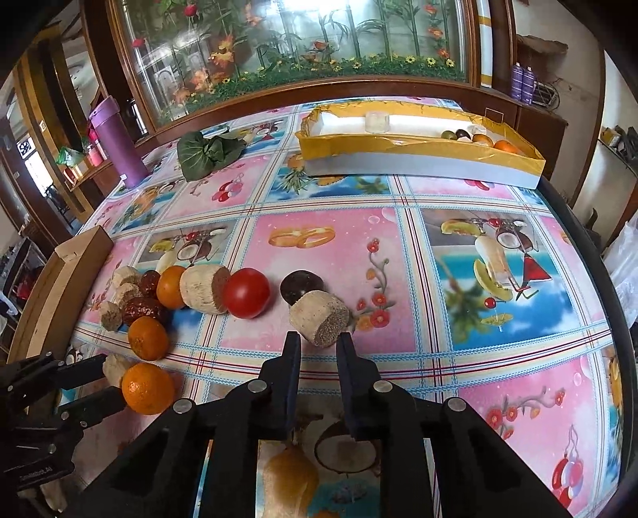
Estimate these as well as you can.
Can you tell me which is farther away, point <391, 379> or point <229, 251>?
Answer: point <229, 251>
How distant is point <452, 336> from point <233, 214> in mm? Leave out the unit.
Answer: 219
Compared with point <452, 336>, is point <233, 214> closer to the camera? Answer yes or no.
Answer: no
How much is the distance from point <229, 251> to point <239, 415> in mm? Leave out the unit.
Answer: 160
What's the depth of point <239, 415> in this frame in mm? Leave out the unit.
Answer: 62
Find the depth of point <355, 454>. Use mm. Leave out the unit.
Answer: 97
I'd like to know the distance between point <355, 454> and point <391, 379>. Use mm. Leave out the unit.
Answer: 45
